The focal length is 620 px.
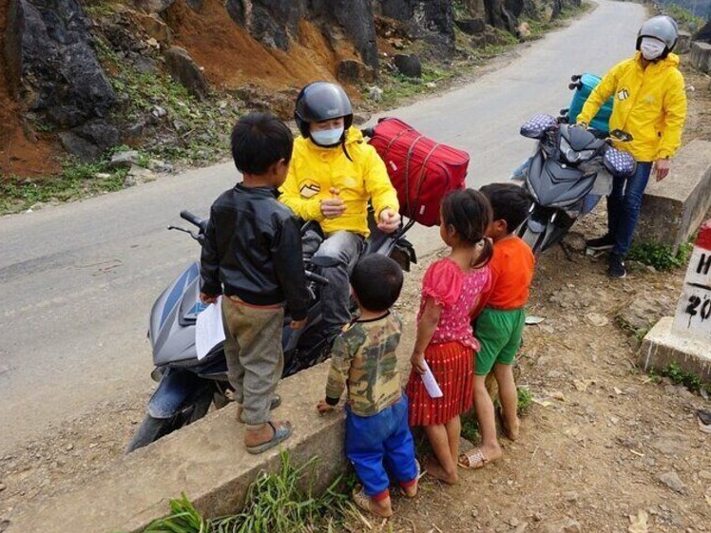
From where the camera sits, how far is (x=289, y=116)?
11922 mm

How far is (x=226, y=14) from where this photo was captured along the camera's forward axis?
13031mm

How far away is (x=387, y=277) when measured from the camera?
2.48 metres

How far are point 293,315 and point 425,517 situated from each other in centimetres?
114

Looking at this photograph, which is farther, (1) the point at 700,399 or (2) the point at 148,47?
(2) the point at 148,47

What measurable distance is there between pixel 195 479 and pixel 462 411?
1.34 metres

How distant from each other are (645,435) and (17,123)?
350 inches

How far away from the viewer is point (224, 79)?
12004 mm

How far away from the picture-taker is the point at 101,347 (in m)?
4.59

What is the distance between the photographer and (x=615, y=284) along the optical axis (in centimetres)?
538

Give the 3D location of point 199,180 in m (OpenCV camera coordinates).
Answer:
(-2.16, -1.18, 8.48)

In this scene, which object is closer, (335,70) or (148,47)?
(148,47)

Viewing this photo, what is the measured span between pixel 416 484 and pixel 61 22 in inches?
373

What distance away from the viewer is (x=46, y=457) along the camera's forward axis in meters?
3.59

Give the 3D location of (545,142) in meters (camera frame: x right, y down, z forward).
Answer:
(1.57, -1.02, 5.19)

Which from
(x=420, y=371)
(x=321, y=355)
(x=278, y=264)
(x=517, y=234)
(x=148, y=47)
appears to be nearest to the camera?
(x=278, y=264)

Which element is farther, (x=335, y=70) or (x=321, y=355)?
(x=335, y=70)

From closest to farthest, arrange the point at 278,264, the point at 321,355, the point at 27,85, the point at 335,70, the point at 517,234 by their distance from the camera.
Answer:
1. the point at 278,264
2. the point at 321,355
3. the point at 517,234
4. the point at 27,85
5. the point at 335,70

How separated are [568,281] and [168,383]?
3.71 meters

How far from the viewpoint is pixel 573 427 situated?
3559 millimetres

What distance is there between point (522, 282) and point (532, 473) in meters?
0.97

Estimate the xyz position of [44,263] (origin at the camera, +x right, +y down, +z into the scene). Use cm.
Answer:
(-299, -3, 587)

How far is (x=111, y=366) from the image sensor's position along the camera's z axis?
14.4ft
